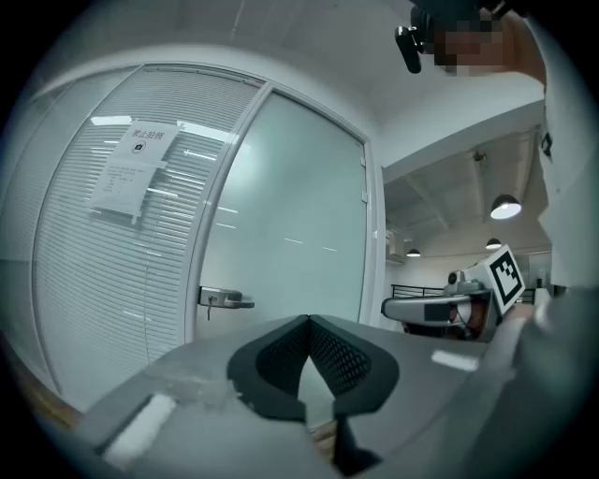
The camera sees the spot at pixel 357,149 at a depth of 38.3 inches.
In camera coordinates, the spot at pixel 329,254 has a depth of 29.6 inches.
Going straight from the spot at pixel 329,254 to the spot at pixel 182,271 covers 26.2 inches.
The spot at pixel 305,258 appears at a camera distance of 26.9 inches.
